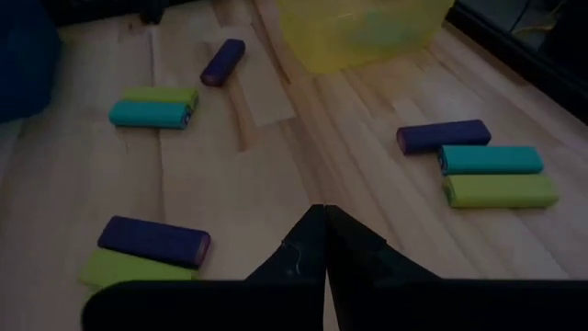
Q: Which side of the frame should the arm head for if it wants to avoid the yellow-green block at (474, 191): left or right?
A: left
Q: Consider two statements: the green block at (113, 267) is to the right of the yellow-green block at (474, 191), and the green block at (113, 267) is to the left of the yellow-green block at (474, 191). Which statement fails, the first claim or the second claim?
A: the first claim
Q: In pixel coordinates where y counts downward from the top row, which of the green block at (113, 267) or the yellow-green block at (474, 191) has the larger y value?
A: the green block
